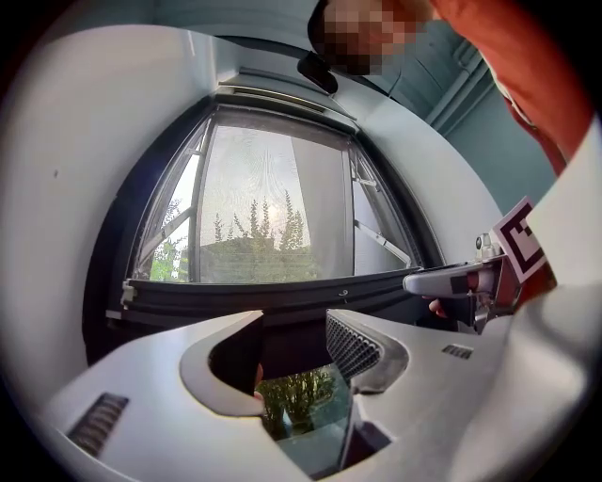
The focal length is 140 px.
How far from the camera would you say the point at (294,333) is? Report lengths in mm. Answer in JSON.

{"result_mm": 173}

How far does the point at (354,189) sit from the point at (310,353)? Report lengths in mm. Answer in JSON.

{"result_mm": 699}

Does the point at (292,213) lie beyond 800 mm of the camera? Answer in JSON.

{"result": false}

